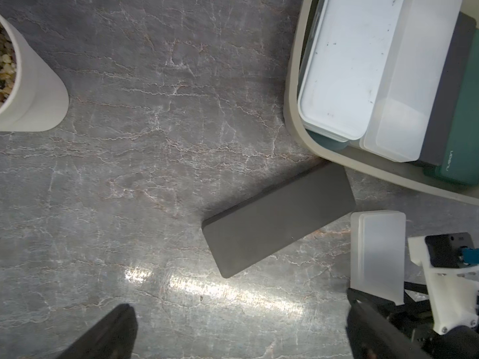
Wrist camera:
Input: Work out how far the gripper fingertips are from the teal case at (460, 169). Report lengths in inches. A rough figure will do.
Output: 16
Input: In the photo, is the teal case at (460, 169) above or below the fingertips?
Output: above
